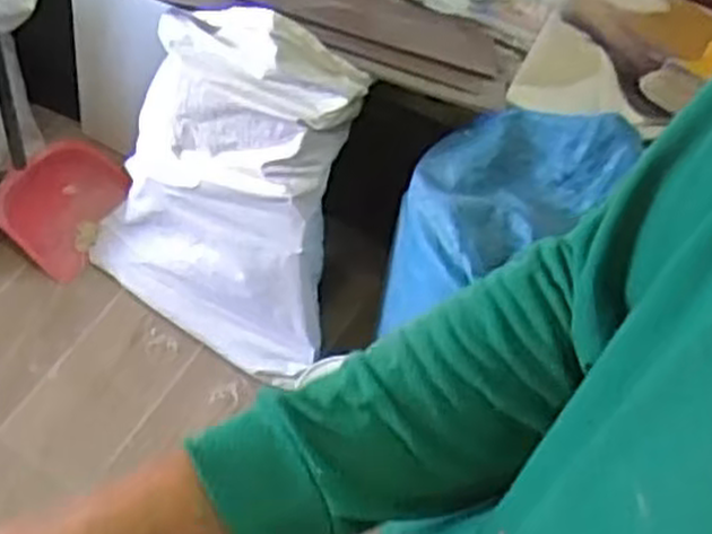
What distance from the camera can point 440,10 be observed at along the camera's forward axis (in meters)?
1.61

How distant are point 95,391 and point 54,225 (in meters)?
0.40

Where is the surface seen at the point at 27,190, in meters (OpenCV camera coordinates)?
(-0.671, -0.159, 1.756)

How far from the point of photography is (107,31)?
1471 mm

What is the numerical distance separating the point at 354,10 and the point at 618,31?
0.43m

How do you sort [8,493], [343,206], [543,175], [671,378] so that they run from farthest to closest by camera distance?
[343,206] → [8,493] → [543,175] → [671,378]

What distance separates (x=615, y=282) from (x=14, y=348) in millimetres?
1445

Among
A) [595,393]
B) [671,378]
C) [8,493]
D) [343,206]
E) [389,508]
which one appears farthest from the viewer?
[343,206]

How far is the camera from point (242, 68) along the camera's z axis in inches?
48.02

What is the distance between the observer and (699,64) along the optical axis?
154.4 centimetres

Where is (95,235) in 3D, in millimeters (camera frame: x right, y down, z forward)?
(-524, -65, 1749)

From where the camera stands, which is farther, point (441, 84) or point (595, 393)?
point (441, 84)

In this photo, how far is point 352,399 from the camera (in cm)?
43.1

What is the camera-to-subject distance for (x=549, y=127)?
130.8cm

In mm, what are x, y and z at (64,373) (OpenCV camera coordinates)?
(-546, 200, 1621)

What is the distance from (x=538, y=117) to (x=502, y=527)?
97.5 centimetres

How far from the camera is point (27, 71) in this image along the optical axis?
1.81 m

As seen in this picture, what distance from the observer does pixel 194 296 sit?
159.3 centimetres

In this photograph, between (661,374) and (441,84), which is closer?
(661,374)

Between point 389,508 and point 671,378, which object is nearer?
point 671,378

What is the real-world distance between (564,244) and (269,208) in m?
0.91

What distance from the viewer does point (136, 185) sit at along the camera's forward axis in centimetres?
150.5

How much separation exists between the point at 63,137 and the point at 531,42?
39.00 inches
